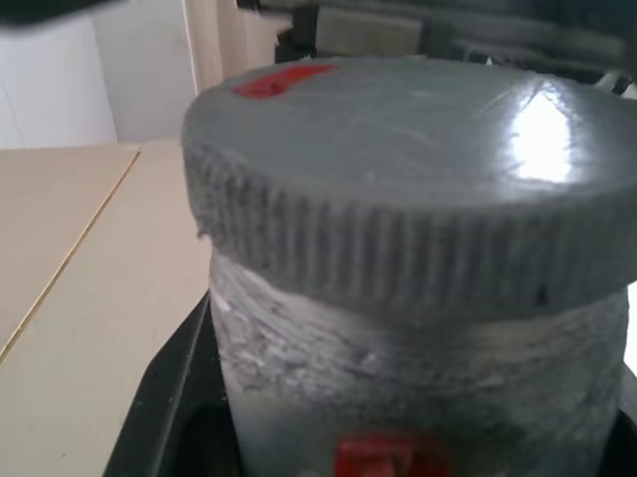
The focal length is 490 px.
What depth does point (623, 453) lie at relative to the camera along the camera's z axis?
0.206 ft

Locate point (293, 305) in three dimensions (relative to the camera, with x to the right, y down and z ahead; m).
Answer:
(-0.003, 0.008, 0.056)

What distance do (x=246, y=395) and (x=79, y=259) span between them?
429mm

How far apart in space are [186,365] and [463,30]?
0.066m

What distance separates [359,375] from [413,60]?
0.178 ft

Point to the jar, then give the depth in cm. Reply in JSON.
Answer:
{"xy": [419, 394], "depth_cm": 5.6}

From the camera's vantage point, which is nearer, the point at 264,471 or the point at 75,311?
the point at 264,471

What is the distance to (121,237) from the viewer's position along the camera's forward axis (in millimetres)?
468

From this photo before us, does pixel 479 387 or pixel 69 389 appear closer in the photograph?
pixel 479 387

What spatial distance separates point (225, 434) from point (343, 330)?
0.022m

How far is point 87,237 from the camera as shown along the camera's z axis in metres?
0.470

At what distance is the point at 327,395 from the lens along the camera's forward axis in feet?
0.184

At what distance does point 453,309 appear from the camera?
0.052m

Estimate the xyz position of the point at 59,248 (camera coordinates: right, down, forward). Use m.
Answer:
(-0.241, 0.009, 0.453)

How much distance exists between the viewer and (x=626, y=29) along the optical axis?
2.40 inches

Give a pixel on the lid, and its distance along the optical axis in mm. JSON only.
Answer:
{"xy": [433, 201], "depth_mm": 48}

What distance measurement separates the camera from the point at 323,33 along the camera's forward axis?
8.9cm

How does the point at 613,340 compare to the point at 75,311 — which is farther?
the point at 75,311

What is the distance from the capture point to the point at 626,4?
0.200 ft
